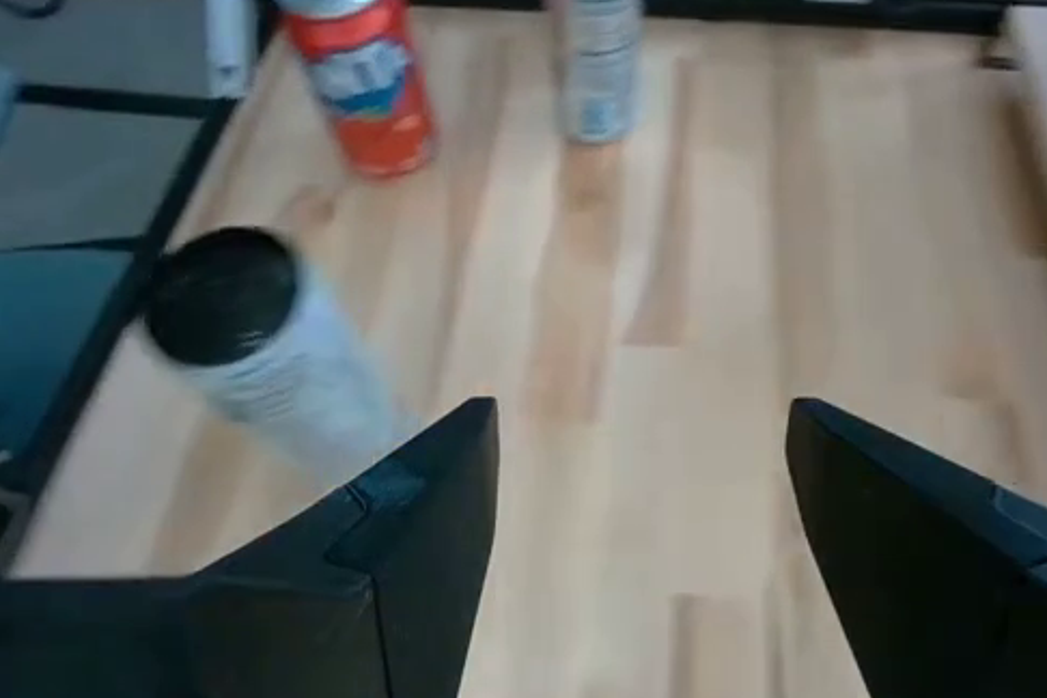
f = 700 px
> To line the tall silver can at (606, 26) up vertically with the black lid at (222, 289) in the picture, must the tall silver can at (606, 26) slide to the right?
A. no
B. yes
A. no
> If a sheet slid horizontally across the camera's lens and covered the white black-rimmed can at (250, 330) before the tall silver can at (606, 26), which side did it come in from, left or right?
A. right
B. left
B. left
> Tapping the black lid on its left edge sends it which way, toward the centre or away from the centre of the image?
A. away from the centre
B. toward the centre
B. toward the centre
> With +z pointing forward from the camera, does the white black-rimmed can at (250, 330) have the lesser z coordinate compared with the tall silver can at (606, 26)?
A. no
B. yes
B. yes
